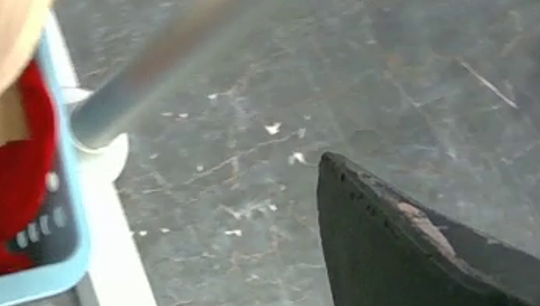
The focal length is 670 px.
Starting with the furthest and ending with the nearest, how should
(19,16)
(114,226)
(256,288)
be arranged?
(256,288)
(114,226)
(19,16)

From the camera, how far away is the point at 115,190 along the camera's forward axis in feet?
1.19

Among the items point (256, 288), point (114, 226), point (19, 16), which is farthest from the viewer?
point (256, 288)

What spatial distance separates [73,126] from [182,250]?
0.10 m

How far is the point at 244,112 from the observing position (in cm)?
43.0

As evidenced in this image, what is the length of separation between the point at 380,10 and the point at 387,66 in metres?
0.05

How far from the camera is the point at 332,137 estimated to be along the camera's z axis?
1.535 feet

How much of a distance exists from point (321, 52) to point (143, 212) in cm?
19.0

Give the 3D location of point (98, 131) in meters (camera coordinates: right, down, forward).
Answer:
(-0.078, -0.009, 0.295)

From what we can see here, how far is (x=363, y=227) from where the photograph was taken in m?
0.12

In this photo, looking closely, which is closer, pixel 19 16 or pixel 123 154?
pixel 19 16

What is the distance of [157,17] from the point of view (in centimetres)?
41.2

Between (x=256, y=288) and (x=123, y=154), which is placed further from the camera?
(x=256, y=288)

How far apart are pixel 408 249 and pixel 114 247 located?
0.825 feet

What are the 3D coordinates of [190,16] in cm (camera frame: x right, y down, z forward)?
(-2.8, -4.7, 22.8)

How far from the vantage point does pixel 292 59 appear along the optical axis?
468mm

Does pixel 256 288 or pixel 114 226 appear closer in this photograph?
pixel 114 226

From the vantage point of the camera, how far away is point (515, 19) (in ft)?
2.11

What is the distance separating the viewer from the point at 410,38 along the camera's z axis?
1.798 feet

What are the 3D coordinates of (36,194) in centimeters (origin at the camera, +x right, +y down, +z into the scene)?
(-9.3, 1.7, 25.9)

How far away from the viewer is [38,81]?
0.26 metres
